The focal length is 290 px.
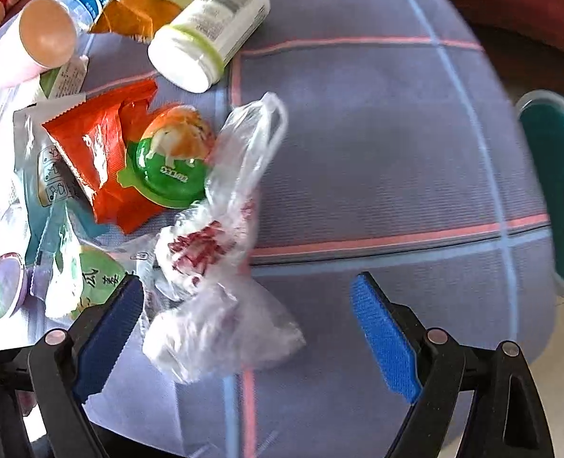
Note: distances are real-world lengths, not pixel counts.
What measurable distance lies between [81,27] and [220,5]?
0.243 m

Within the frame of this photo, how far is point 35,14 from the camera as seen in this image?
124 millimetres

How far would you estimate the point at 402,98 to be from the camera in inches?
6.63

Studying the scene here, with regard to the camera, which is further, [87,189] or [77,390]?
[87,189]

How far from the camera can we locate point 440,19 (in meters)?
0.178

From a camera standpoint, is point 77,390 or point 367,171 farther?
point 367,171

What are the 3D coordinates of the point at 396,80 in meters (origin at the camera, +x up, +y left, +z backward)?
(0.099, -0.082, -0.171)

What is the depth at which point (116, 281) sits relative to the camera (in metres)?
0.133

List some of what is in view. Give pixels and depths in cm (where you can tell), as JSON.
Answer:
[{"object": "crumpled clear plastic bag", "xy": [223, 274]}, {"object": "green-lidded cup", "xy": [171, 160], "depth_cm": 12.9}]

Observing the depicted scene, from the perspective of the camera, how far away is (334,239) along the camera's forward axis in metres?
0.158

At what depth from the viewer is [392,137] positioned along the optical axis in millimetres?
165

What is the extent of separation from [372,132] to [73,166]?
0.184m

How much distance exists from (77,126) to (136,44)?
0.132 metres

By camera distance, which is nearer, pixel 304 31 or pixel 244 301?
pixel 244 301

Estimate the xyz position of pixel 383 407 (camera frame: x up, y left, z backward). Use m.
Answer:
(-0.103, -0.060, -0.138)

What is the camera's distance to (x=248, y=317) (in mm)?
128

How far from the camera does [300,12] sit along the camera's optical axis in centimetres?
19.2

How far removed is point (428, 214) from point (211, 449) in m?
0.192
